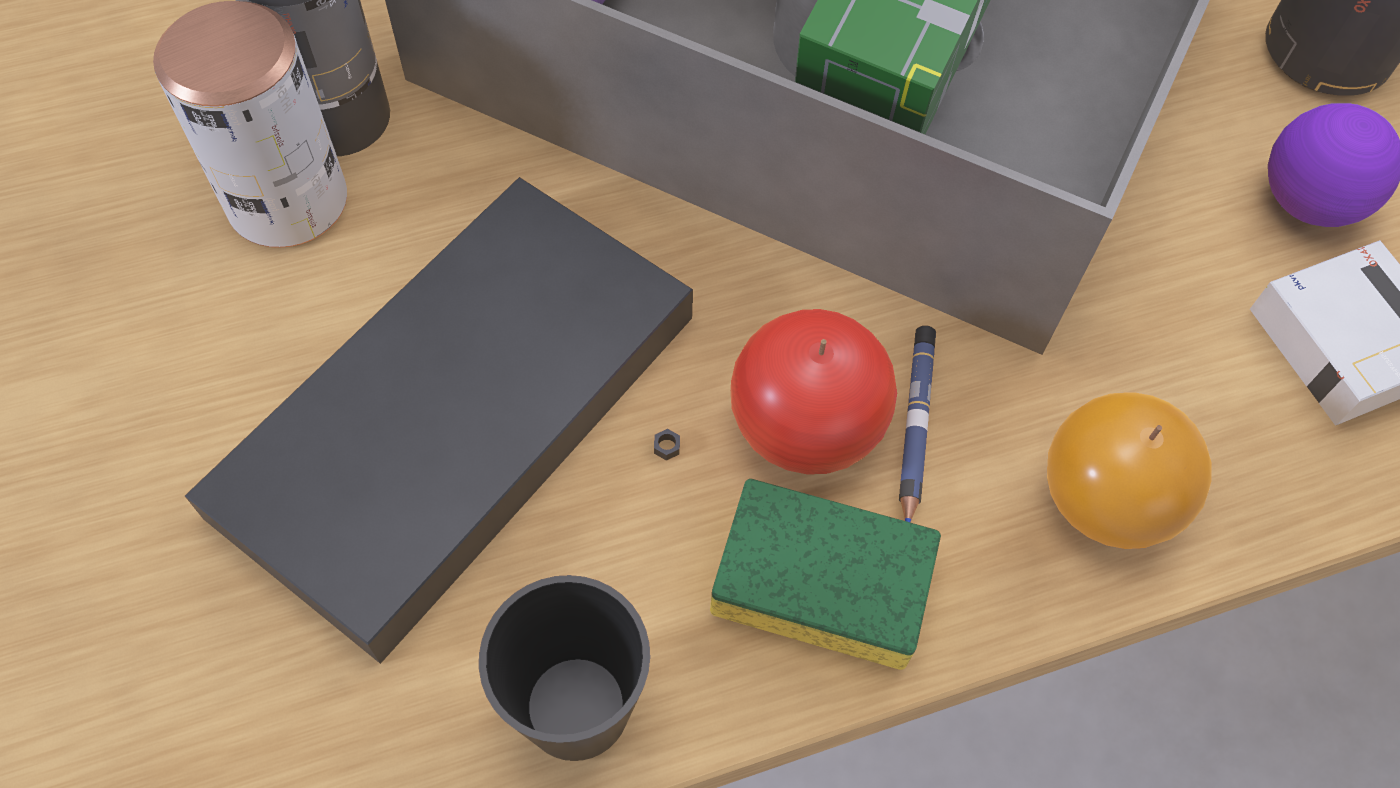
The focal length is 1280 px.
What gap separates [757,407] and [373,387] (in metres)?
0.19

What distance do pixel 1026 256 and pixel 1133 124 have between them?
0.19m

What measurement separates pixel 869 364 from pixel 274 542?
0.934 feet

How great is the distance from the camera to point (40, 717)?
571mm

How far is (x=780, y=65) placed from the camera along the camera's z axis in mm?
764

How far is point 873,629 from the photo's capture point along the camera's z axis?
570 mm

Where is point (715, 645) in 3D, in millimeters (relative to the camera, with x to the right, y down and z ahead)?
(7, 117, 595)

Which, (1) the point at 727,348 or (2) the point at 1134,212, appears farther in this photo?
(2) the point at 1134,212

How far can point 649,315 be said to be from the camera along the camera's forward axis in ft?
2.12

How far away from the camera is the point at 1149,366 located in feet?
2.21

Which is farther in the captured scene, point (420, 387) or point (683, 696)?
point (420, 387)

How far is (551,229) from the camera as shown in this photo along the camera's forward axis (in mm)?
670

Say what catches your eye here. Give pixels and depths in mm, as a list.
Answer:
- sponge (826,574): 582 mm

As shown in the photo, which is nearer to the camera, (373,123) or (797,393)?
(797,393)

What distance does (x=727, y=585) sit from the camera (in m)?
0.58

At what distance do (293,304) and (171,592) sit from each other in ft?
0.54

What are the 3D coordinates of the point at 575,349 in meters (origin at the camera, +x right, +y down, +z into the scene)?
(-0.062, -0.022, 0.635)

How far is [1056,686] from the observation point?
4.158 ft
